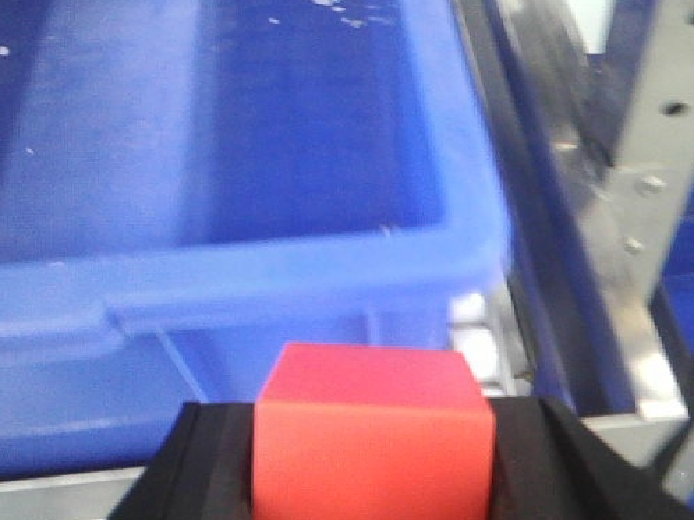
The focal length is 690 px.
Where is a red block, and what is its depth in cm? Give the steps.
Location: (375, 437)
Edge pixels: (254, 480), (489, 480)
Size in the image = 489 - 254 = 235 px
True size ≈ 3.2 cm
Depth = focal length * true size / size in the image = 690 * 3.2 / 235 = 9.4 cm
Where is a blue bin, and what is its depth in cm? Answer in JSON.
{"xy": [202, 158], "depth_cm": 45.2}
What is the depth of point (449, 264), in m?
0.20
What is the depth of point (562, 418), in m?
0.10
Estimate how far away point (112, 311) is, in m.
0.20
